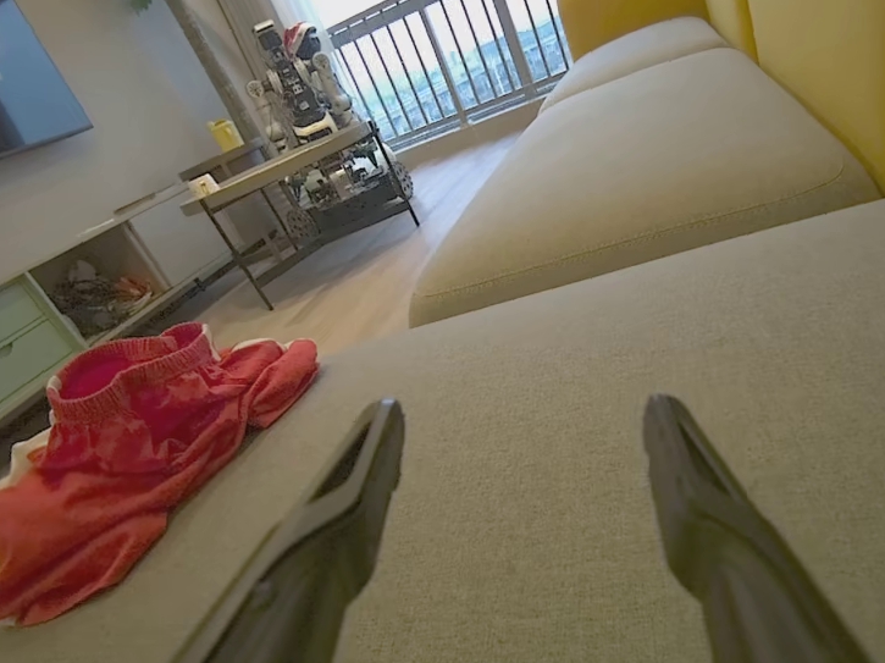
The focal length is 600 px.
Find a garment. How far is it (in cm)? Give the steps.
Pixel: (156, 402)
Edge pixels: (50, 382), (176, 506)
Size in the image = √((176 − 50)² + (506 − 382)²) = 177 px
Physical size ≈ 12.5 cm
Distance = focal length × physical size ÷ size in the image = 600 × 12.5 ÷ 177 = 42.4 cm
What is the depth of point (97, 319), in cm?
240.6
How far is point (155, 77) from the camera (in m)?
3.208
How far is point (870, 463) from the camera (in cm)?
23.5
